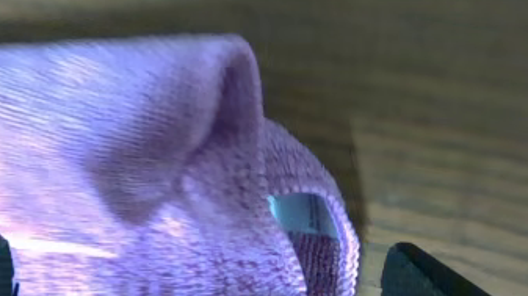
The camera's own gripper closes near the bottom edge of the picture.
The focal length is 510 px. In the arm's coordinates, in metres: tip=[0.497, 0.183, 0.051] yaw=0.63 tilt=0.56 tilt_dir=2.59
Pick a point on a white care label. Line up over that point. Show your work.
White care label: pixel (301, 213)
Where the gripper would land: (226, 245)
Offset right in the picture ~ 0.018 m
Offset up in the picture ~ 0.007 m
Picture right, in the arm's axes = (cos(yaw), sin(yaw)) = (cos(0.63), sin(0.63)) = (0.808, 0.589)
Picture up, in the arm's axes = (-sin(yaw), cos(yaw)) = (-0.589, 0.808)
Move = offset right * picture right + offset up * picture up = 0.018 * (0.808, 0.589) + 0.007 * (-0.589, 0.808) = (0.010, 0.016) m
New position = tip + move = (0.497, 0.183) + (0.010, 0.016) = (0.507, 0.199) m
Length of the move = sqrt(0.010**2 + 0.016**2) = 0.019 m
Lined up before moving (within 0.02 m)? 0.019 < 0.02, so yes
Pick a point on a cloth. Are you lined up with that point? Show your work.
Cloth: pixel (93, 148)
Where the gripper would land: (226, 245)
Offset right in the picture ~ -0.039 m
Offset up in the picture ~ 0.025 m
Picture right, in the arm's axes = (cos(yaw), sin(yaw)) = (cos(0.63), sin(0.63)) = (0.808, 0.589)
Picture up, in the arm's axes = (-sin(yaw), cos(yaw)) = (-0.589, 0.808)
Move = offset right * picture right + offset up * picture up = -0.039 * (0.808, 0.589) + 0.025 * (-0.589, 0.808) = (-0.046, -0.003) m
New position = tip + move = (0.497, 0.183) + (-0.046, -0.003) = (0.451, 0.180) m
Length of the move = sqrt((-0.046)**2 + (-0.003)**2) = 0.046 m
Lined up (within 0.02 m)? 0.046 >= 0.02, so no
